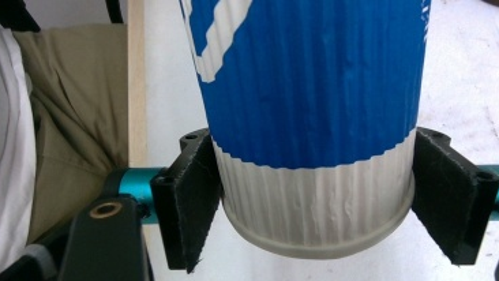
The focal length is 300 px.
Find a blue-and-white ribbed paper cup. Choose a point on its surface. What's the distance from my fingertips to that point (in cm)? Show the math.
Where the fingertips would meet: pixel (311, 180), depth ≈ 11.2 cm
Blue-and-white ribbed paper cup: pixel (308, 64), depth ≈ 6.3 cm
Ahead = object depth - fingertip depth = 6.3 - 11.2 = -4.9 cm
Right of the fingertips ≈ -0.4 cm
Down from the fingertips ≈ -2.7 cm
Distance = √(ahead² + right² + down²) = √((-4.9)² + (-0.4)² + (-2.7)²) = 5.6 cm
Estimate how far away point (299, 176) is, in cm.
7.6
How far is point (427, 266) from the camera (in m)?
0.197
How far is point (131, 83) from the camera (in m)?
0.211
